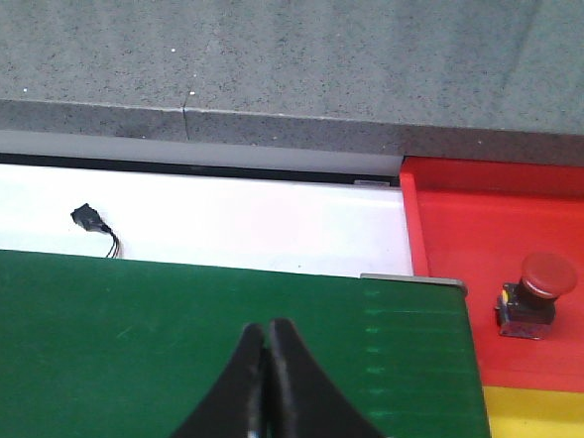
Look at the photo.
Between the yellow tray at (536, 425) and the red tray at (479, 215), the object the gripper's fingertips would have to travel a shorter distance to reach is the yellow tray.
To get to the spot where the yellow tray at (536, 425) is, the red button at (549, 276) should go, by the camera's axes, 0.9 centimetres to the left, 10.9 centimetres down and 0.0 centimetres back.
